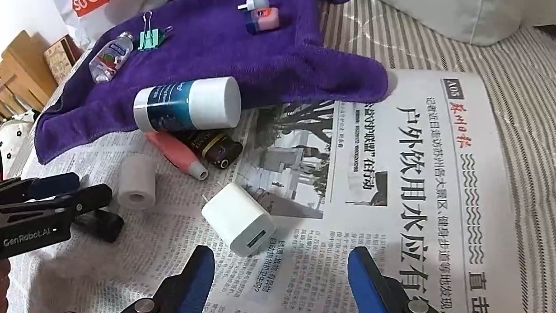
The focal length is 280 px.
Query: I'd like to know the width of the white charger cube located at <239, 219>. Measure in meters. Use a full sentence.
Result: The white charger cube located at <239, 219> measures 0.026 meters across.
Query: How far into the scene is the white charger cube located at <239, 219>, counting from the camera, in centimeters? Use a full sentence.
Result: Measured from the camera, the white charger cube located at <239, 219> is 13.7 centimeters away.
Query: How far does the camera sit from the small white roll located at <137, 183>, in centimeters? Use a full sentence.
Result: The range from the camera to the small white roll located at <137, 183> is 17.0 centimeters.
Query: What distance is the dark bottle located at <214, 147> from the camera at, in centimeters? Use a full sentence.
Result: From the lens, the dark bottle located at <214, 147> is about 18.5 centimeters away.
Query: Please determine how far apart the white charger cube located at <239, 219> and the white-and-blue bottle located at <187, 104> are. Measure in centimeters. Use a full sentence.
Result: The real-world distance between the white charger cube located at <239, 219> and the white-and-blue bottle located at <187, 104> is approximately 8.7 centimeters.
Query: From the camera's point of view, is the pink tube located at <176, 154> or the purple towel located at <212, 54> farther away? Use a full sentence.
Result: Of the purple towel located at <212, 54> and the pink tube located at <176, 154>, the one farther from the camera is the purple towel.
